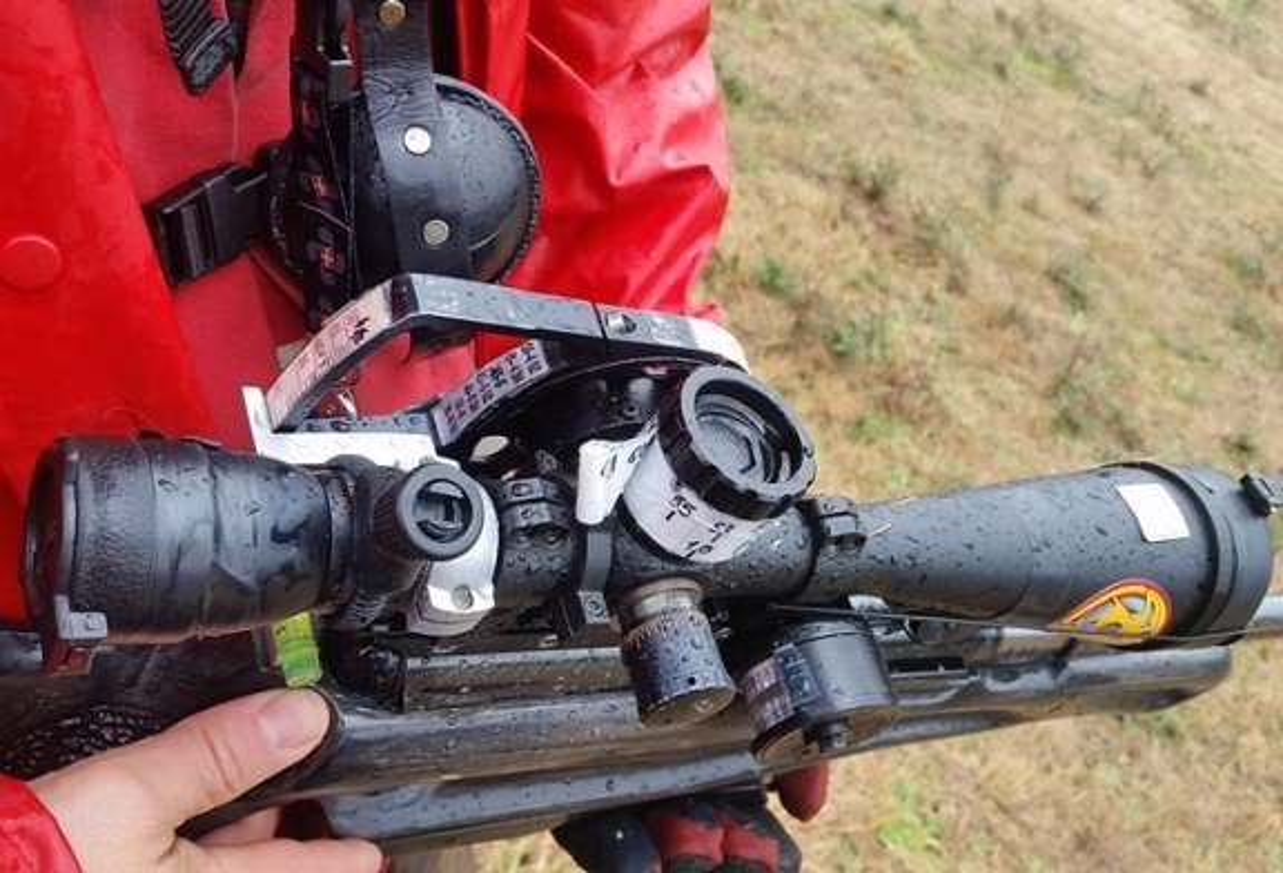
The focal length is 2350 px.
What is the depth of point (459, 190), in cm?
90.4
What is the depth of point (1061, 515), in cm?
92.7
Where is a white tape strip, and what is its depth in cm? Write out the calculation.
Pixel: (330, 350)
Opposite edges: (268, 413), (388, 286)
Size in the image = sqrt((388 - 268)^2 + (413 - 286)^2) = 175 px
Physical size ≈ 5.8 cm
Depth = focal length * physical size / size in the image = 2350 * 5.8 / 175 = 77.9 cm
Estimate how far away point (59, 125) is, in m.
0.83
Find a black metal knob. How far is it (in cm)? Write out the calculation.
Pixel: (431, 515)
Opposite edges: (375, 533), (482, 497)
Size in the image = sqrt((482 - 375)^2 + (533 - 497)^2) = 113 px
Physical size ≈ 3.5 cm
Depth = focal length * physical size / size in the image = 2350 * 3.5 / 113 = 72.8 cm
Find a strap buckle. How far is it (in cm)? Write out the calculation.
Pixel: (208, 221)
Opposite edges: (161, 261), (266, 172)
Size in the image = sqrt((266 - 161)^2 + (261 - 172)^2) = 138 px
Physical size ≈ 5.4 cm
Depth = focal length * physical size / size in the image = 2350 * 5.4 / 138 = 92.0 cm
